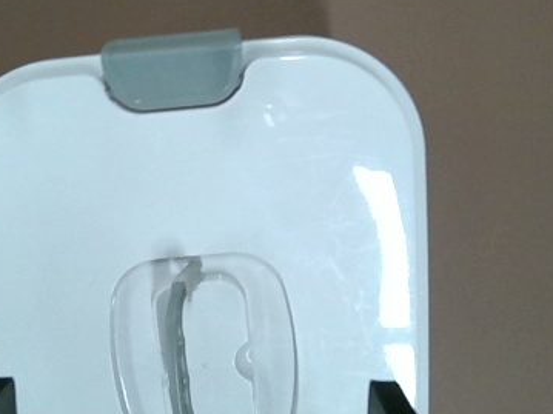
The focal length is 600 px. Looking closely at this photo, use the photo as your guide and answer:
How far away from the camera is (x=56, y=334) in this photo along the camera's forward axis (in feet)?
1.01

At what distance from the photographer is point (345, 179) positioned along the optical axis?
0.29m

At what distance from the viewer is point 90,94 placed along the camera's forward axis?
27.2 centimetres

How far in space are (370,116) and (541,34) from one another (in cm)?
22.8

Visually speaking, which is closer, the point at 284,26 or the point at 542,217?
the point at 284,26

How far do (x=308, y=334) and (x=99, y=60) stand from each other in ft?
0.57

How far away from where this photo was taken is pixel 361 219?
0.993ft

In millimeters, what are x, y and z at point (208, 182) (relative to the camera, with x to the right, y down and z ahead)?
(-33, -12, 290)

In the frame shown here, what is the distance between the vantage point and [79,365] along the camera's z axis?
31.5 cm

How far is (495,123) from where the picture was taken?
45.6 cm

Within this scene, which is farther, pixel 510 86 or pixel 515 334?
pixel 515 334

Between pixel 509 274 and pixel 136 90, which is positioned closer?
pixel 136 90

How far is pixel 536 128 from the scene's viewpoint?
46.0 centimetres

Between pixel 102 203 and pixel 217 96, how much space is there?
0.08 m

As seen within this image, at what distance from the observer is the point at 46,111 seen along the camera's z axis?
27.3 cm

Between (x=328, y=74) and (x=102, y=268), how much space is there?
14.8 cm

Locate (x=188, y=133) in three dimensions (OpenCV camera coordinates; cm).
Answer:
(-4.2, -3.5, 28.1)
